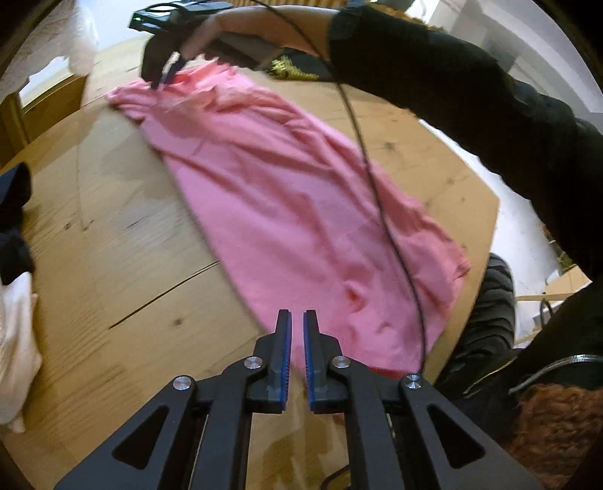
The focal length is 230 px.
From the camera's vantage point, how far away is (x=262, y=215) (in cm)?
20.6

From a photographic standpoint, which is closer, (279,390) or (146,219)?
(279,390)

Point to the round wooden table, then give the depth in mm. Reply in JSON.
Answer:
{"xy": [113, 241], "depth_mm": 157}

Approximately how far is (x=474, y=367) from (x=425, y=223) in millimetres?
251

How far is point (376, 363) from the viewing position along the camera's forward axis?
6.56 inches

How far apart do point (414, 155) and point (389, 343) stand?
34.4 centimetres

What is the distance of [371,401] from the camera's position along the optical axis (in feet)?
0.187

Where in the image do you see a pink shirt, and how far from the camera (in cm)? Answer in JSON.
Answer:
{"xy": [294, 196], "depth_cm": 22.7}

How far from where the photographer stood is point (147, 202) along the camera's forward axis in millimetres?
183

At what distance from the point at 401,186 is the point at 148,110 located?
0.393m

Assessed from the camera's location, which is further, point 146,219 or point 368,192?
point 368,192

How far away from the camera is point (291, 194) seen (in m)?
0.227

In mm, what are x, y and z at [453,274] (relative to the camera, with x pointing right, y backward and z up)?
(185, -232, -26)

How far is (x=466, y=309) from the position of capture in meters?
0.222

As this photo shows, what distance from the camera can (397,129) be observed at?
0.402m

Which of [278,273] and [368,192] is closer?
[278,273]

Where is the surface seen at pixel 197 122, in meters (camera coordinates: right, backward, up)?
(-0.133, -0.246, 0.169)

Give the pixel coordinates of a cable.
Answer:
(382, 213)

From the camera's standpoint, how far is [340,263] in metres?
0.202

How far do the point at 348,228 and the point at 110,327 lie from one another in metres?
0.232
